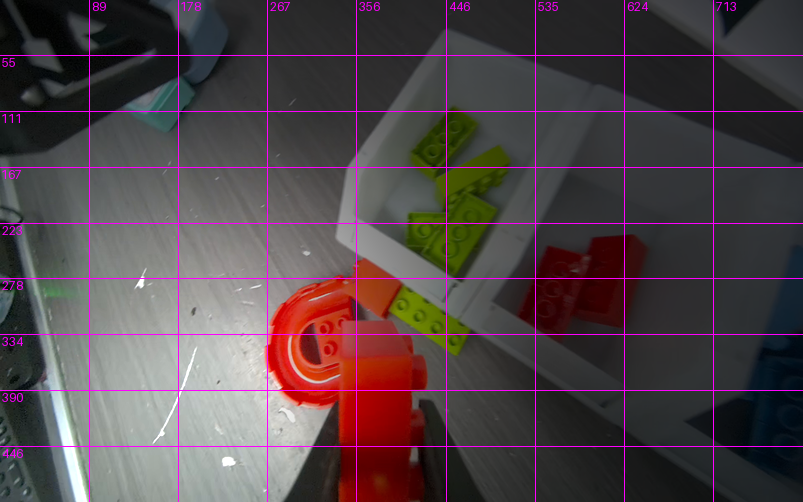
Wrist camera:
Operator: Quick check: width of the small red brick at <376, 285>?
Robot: Roughly 4 cm
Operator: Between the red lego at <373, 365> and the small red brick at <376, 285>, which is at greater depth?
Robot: The small red brick
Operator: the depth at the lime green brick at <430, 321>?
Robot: Roughly 23 cm
